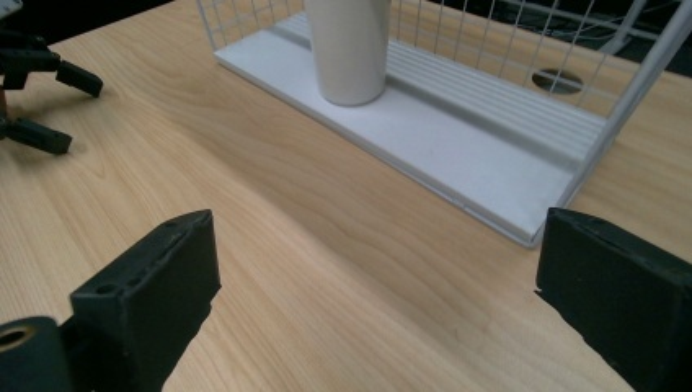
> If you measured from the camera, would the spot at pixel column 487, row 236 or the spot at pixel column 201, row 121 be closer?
spot at pixel column 487, row 236
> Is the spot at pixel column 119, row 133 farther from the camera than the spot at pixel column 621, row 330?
yes
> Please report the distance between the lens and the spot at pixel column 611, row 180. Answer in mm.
281
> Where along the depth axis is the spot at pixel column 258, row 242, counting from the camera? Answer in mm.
258
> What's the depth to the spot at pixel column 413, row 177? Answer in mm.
285
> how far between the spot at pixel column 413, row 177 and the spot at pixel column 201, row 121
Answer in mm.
218
